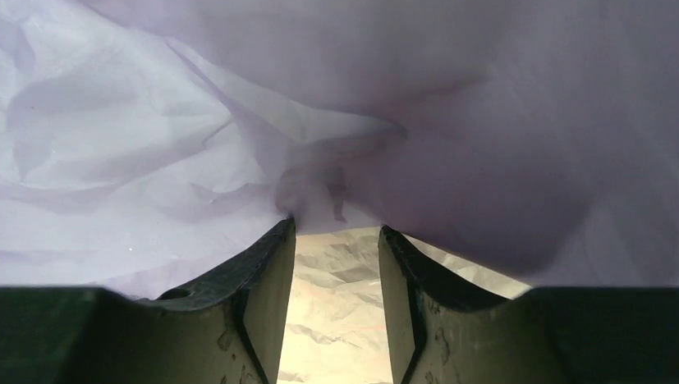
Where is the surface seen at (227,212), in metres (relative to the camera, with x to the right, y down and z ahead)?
(-0.046, 0.009, 0.145)

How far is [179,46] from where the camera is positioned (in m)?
0.11

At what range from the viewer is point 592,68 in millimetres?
103

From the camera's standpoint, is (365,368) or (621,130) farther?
(365,368)

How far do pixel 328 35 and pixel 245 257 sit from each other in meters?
0.07

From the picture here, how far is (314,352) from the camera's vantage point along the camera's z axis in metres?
0.18

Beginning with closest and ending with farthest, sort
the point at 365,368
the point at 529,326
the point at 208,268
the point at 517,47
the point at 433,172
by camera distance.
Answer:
the point at 529,326 < the point at 517,47 < the point at 433,172 < the point at 208,268 < the point at 365,368

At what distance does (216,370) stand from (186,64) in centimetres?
9.5

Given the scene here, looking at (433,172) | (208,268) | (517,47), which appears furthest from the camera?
(208,268)

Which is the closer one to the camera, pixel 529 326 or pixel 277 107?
pixel 529 326

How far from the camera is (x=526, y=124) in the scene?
11.5cm

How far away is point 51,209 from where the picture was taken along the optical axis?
0.477ft

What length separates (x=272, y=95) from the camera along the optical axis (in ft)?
0.39

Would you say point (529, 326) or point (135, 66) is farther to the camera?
point (135, 66)

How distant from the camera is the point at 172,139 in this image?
127mm

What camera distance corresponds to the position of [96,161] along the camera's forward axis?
13.3 centimetres

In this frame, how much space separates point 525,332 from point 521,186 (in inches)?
3.96

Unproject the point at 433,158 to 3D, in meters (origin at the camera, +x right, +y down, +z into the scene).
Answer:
(0.034, -0.012, 0.128)

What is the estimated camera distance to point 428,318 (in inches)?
2.57

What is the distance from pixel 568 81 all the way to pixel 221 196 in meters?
0.13

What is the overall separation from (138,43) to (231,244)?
0.08 meters

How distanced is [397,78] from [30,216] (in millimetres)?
158

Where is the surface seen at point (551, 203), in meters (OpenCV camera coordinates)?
(0.076, 0.004, 0.126)
